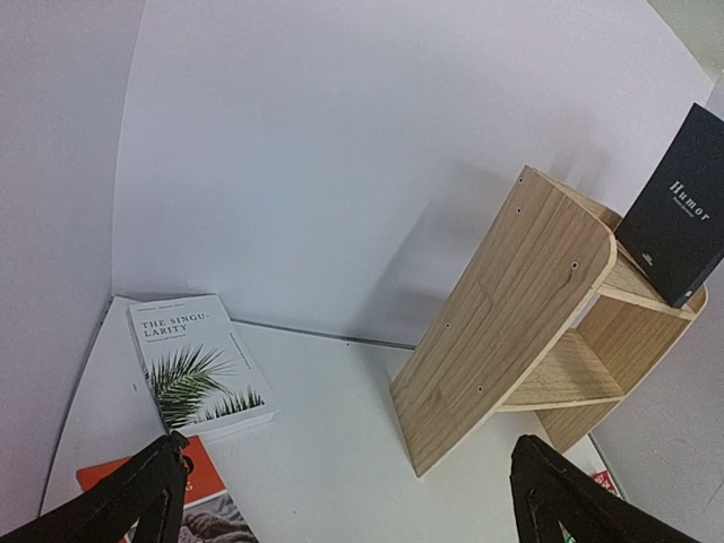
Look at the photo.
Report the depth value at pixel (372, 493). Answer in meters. 0.520 meters
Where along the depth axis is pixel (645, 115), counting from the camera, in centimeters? 63.7 centimeters
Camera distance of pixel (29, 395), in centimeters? 31.2 centimeters
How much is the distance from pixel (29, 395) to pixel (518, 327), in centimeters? 59.5 centimeters
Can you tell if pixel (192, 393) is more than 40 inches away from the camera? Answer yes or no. No
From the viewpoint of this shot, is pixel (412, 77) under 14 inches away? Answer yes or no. No
